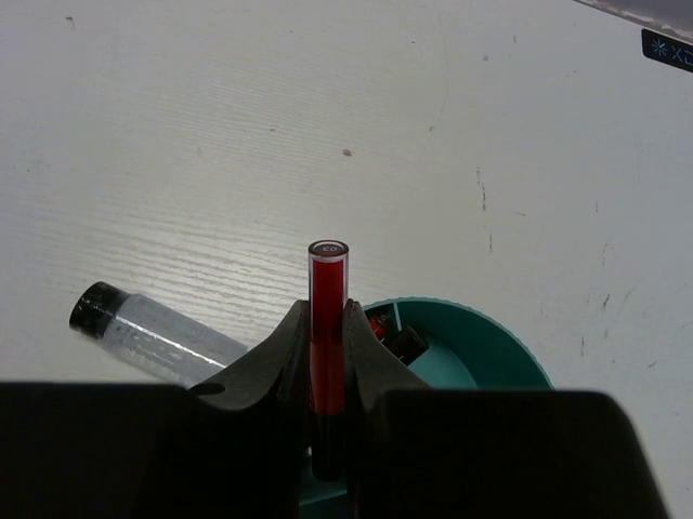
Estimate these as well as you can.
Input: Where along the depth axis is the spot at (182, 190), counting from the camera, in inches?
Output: It's roughly 10.9 inches from the lens.
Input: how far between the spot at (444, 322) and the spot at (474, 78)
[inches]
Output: Looks like 9.2 inches.
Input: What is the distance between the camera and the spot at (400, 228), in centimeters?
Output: 30.6 centimeters from the camera.
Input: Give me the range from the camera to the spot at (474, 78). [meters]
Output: The spot at (474, 78) sits about 0.352 meters away.
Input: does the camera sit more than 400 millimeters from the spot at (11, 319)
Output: no
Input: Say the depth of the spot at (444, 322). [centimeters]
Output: The depth is 22.4 centimeters.
